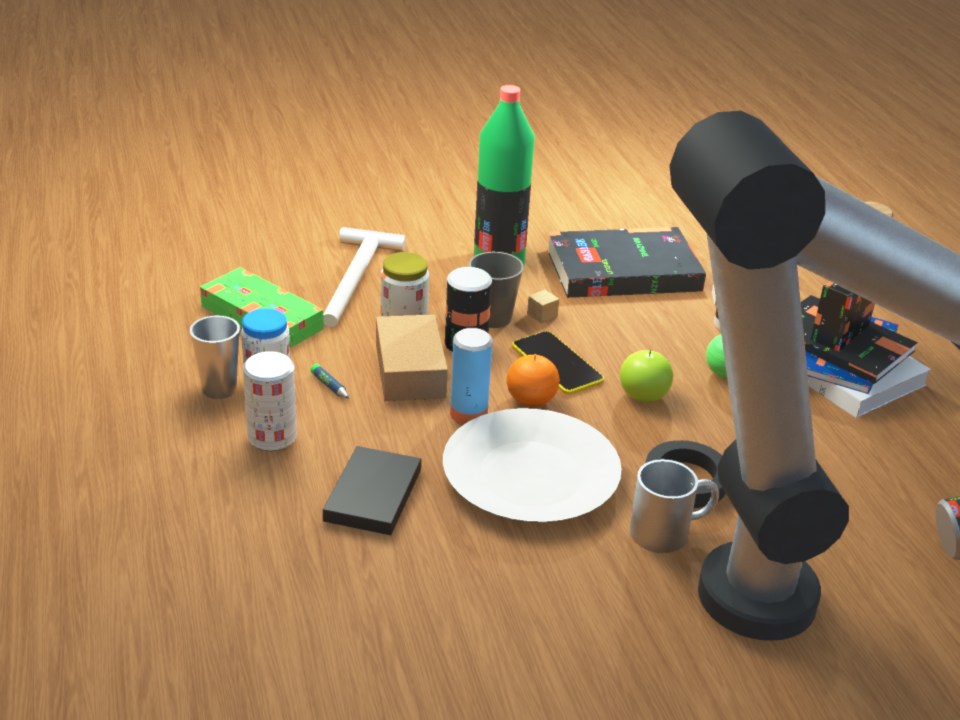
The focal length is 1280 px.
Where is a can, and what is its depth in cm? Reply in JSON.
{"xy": [470, 375], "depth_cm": 172.6}
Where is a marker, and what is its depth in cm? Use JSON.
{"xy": [329, 380], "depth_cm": 182.9}
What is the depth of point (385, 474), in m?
1.652
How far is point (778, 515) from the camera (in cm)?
136.7
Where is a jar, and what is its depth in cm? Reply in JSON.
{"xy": [404, 285], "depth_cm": 193.1}
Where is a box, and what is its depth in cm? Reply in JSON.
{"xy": [411, 358], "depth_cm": 182.1}
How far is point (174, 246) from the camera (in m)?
2.153
